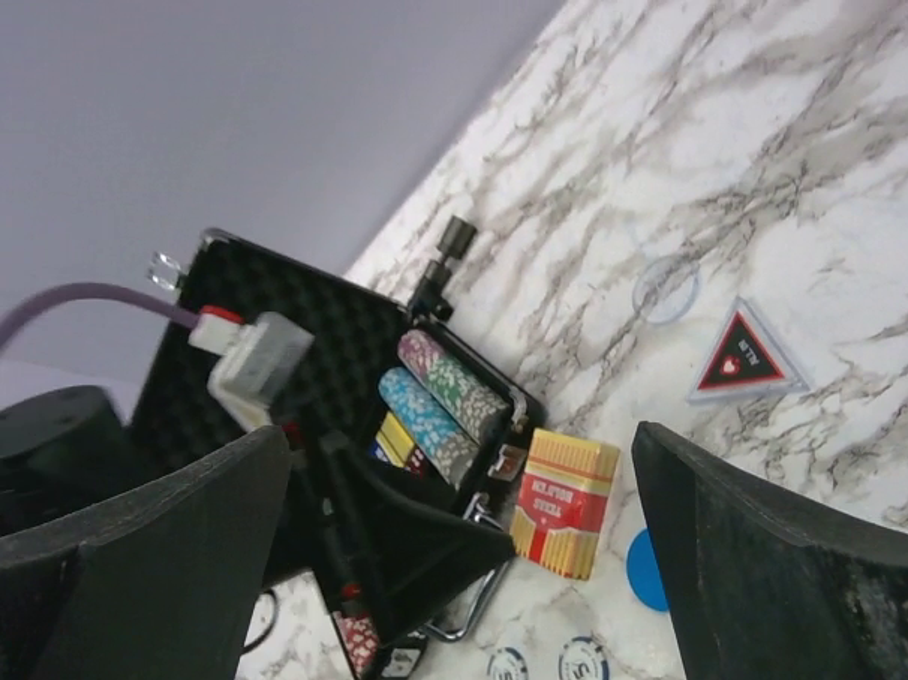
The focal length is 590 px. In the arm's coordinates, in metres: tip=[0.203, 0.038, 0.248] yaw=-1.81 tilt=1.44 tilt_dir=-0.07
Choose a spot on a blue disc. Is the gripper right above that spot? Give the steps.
Blue disc: pixel (640, 560)
Going straight down, the gripper lands at: (851, 544)
Offset right in the image ≈ -0.120 m
Offset up in the image ≈ 0.008 m (as if seen from straight overhead; perspective puts the point's pixel below the landing spot)
Image right, in the arm's axes = (cos(yaw), sin(yaw)) = (cos(-1.81), sin(-1.81)) = (-0.237, -0.972)
Image up, in the arm's axes = (-sin(yaw), cos(yaw)) = (0.972, -0.237)
Move = offset right · image right + offset up · image up = -0.120 · (-0.237, -0.972) + 0.008 · (0.972, -0.237) = (0.036, 0.115) m
Target = tip + move = (0.203, 0.038) + (0.036, 0.115) = (0.239, 0.153) m
Length of the move = √(0.036² + 0.115²) = 0.121 m
Lined up (within 0.02 m)? 0.121 ≥ 0.02, so no
